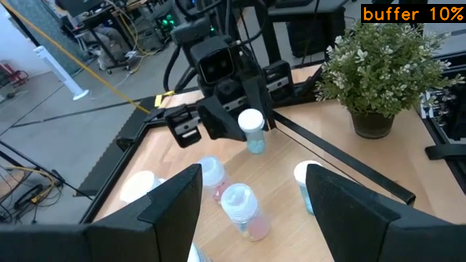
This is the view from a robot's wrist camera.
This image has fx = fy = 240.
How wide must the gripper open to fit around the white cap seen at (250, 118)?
Approximately 2.6 cm.
